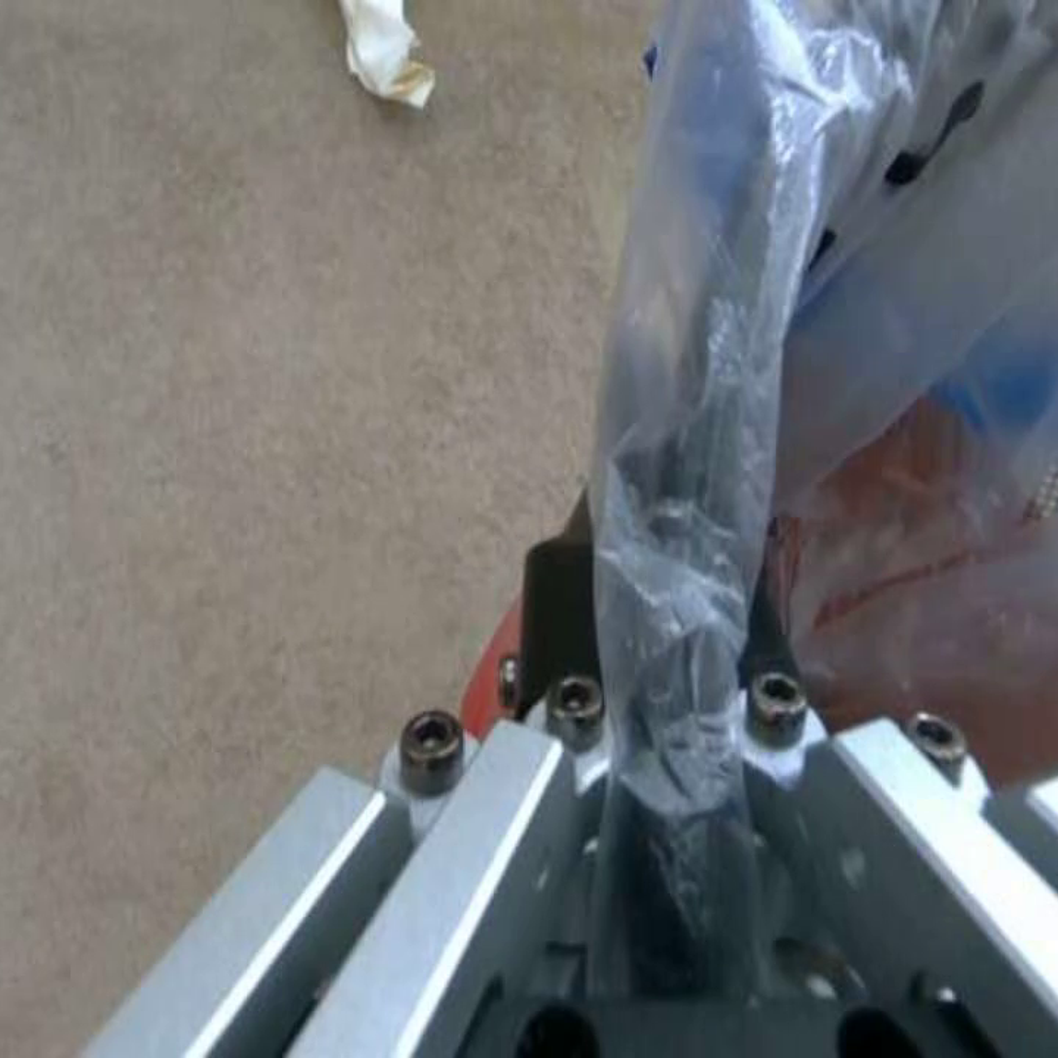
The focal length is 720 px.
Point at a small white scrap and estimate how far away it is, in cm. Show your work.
Position in the image: (410, 83)
Edge pixels: (347, 58), (414, 50)
Span in pixels = sqrt((414 - 347)^2 + (58 - 50)^2) = 67 px
True span ≈ 6.0 cm
Distance from the camera = focal length * true span / span in pixels = 720 * 6.0 / 67 = 64.5 cm
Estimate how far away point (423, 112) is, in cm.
63.3
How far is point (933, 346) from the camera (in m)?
0.158
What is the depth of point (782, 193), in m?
0.099
